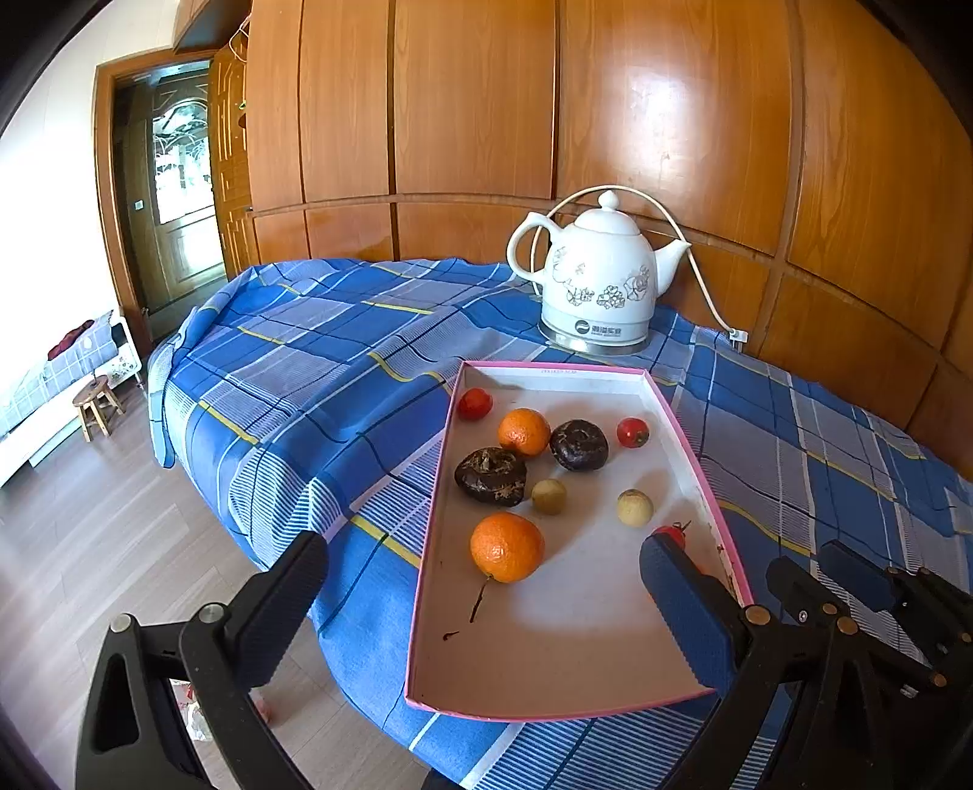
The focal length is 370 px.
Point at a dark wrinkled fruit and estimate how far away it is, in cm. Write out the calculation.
Position in the image: (491, 476)
Edges: (456, 469), (526, 480)
Size in pixels = sqrt((526 - 456)^2 + (480 - 469)^2) = 71 px
Physical size: about 4.8 cm
Distance from the camera = focal length * physical size / size in pixels = 370 * 4.8 / 71 = 25.0 cm
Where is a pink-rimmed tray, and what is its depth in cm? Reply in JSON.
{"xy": [576, 640], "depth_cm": 17.6}
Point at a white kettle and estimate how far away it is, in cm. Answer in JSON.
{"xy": [602, 278], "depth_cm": 38.5}
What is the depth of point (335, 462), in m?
0.254
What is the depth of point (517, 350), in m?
0.440
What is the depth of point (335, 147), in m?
0.698
